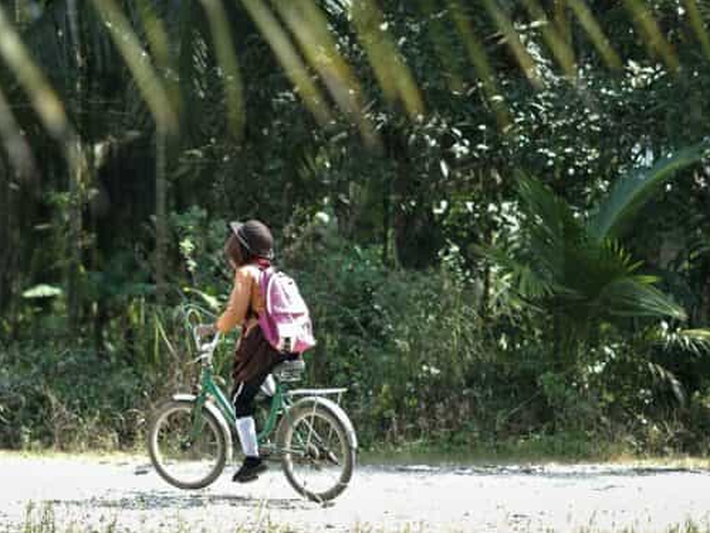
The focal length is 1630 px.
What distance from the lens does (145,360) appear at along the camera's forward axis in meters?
14.9

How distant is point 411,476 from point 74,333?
7802 millimetres

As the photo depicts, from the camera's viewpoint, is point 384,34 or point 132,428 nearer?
point 384,34

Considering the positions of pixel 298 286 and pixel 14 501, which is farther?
pixel 298 286

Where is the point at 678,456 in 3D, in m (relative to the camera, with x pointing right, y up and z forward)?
(2.66, -1.57, 13.65)

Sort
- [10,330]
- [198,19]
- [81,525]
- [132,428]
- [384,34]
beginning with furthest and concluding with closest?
[10,330] > [132,428] > [198,19] > [81,525] > [384,34]

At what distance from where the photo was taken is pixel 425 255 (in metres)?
17.1

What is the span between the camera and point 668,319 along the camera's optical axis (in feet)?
50.4

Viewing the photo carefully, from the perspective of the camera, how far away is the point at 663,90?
15229mm

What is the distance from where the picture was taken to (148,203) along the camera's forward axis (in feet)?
69.9

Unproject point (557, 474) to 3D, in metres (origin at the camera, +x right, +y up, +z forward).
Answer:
(1.42, -1.45, 11.53)

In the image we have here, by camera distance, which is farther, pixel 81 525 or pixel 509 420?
pixel 509 420

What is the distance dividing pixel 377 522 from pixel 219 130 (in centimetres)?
936

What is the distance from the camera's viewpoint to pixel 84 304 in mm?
20131

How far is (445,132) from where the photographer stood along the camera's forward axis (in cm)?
1614

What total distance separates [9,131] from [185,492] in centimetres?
898

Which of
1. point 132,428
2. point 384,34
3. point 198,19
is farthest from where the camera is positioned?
point 132,428

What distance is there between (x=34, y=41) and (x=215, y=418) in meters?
9.04

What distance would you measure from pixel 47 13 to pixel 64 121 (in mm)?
18277

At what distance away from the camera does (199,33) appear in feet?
42.1

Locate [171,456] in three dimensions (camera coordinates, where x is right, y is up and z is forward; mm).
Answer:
(-1116, -1156, 9876)

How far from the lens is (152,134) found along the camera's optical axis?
1854 cm

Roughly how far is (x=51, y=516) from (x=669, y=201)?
30.2ft
